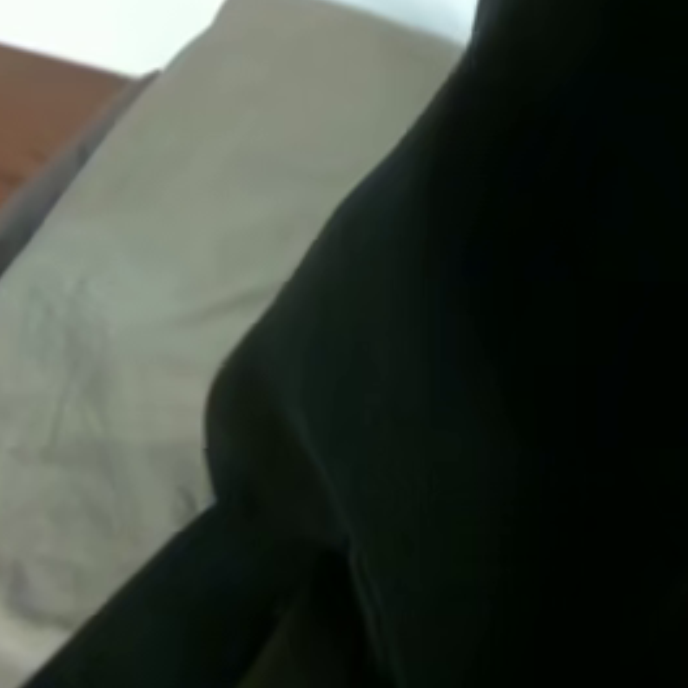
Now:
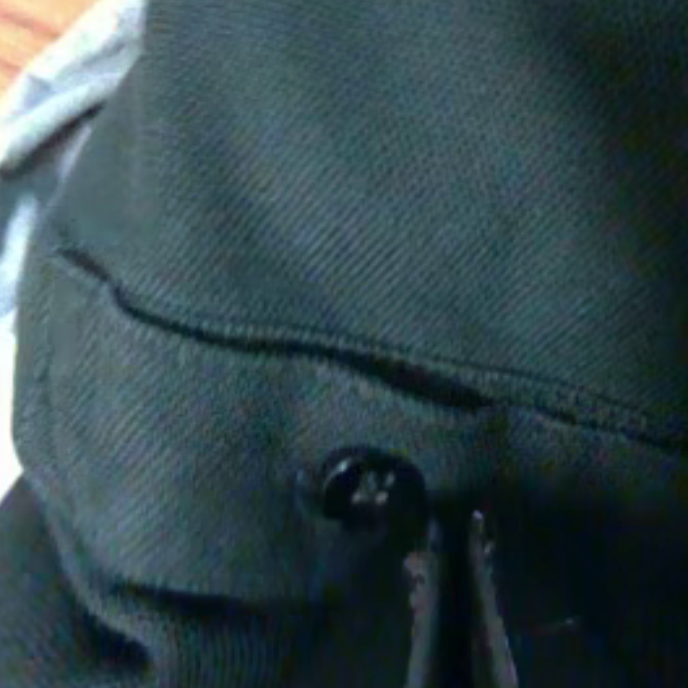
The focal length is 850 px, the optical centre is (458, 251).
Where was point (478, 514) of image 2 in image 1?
moved
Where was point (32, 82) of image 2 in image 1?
out of view
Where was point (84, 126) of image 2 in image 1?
out of view
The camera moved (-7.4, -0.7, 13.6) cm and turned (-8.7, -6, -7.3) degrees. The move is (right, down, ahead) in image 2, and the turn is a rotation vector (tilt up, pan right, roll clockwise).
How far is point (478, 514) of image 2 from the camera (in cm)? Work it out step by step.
Same point in image 1: it moved, so can't triangulate
Depth ≈ 8.3 cm
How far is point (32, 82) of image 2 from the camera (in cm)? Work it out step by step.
Same point in image 1: out of view, so can't triangulate
Depth ≈ 21.7 cm
